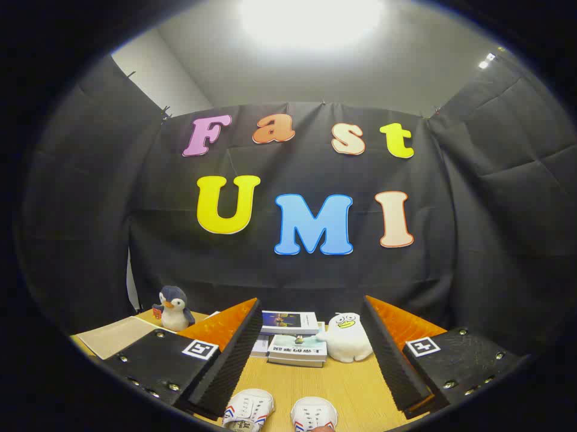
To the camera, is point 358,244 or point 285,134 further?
point 285,134

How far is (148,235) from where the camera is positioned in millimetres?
957

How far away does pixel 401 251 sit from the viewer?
0.82m

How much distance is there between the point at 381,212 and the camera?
87.4 cm

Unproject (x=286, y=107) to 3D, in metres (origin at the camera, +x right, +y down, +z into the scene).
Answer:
(-0.035, -0.783, 1.069)

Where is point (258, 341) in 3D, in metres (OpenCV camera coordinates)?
(-0.116, 0.483, 0.534)

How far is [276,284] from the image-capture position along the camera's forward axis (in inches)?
34.71

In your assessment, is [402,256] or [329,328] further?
[402,256]

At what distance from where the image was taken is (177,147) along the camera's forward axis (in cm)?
105.1

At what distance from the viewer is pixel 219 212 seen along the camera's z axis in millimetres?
964

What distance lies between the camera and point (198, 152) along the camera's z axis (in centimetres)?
103.7

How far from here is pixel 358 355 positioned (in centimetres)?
40.0

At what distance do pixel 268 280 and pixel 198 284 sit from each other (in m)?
0.39

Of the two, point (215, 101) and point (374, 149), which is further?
point (215, 101)

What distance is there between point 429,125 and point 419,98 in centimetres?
102.1

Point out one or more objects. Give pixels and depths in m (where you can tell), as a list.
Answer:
- white plush duck [347, 339]: 0.432 m
- table [342, 383]
- penguin plush [174, 308]: 0.526 m

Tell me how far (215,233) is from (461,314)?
52.84 inches

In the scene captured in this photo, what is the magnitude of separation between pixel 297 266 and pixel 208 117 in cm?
119.7
